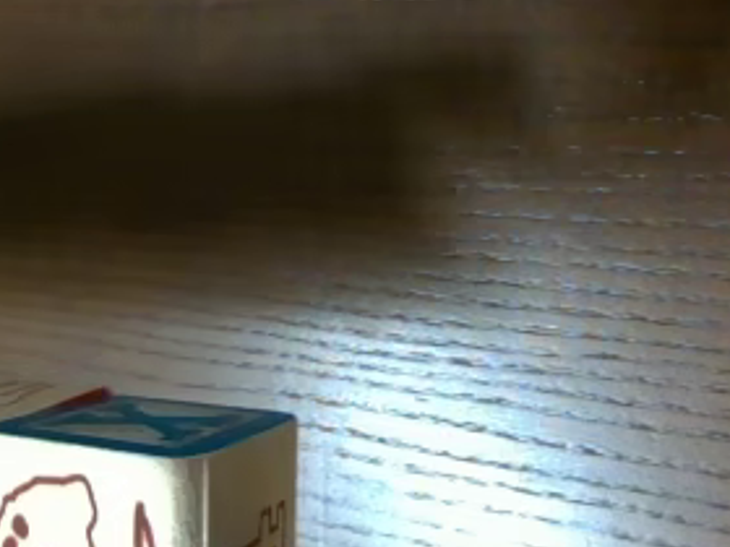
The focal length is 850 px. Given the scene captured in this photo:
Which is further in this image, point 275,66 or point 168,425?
point 275,66

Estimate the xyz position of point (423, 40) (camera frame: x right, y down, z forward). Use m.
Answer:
(0.009, -0.037, 0.138)

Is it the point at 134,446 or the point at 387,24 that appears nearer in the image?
the point at 134,446

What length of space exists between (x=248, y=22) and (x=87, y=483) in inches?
3.46

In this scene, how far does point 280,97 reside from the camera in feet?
0.48

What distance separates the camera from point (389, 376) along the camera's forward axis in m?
0.16

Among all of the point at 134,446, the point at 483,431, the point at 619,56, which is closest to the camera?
the point at 134,446

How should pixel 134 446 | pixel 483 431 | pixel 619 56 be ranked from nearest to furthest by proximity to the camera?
1. pixel 134 446
2. pixel 619 56
3. pixel 483 431

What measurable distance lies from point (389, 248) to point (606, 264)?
0.115ft

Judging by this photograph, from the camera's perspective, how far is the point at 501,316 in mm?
147

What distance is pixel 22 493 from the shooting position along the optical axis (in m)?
0.09

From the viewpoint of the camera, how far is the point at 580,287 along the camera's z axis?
0.14 m

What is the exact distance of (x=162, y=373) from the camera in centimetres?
17.0

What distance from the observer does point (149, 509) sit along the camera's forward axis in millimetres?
84

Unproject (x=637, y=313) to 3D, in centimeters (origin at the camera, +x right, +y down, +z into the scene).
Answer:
(4.3, 0.7, 14.1)

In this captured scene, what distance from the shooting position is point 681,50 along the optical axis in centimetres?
12.9

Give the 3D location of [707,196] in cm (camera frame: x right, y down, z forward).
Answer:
(5.0, -1.1, 13.3)

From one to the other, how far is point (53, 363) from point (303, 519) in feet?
0.21

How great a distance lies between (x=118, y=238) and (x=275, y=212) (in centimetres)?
3.4

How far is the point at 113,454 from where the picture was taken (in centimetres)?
8.6

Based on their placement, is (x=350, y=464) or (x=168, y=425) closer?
(x=168, y=425)

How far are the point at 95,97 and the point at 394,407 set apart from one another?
0.265 feet

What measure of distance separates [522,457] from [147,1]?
0.343ft
